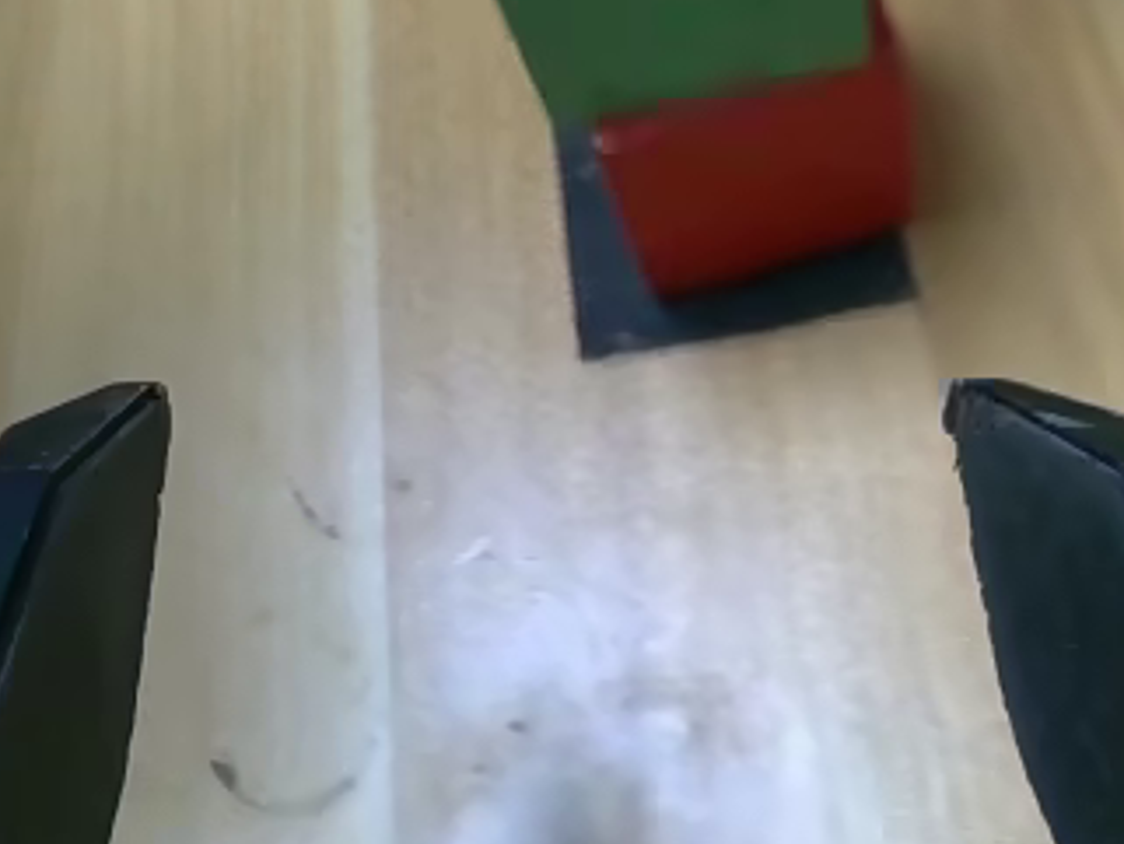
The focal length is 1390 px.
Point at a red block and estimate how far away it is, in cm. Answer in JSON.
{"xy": [765, 176], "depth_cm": 18.6}
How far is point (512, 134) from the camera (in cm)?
23.4
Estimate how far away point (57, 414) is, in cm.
11.5
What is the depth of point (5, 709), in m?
0.085
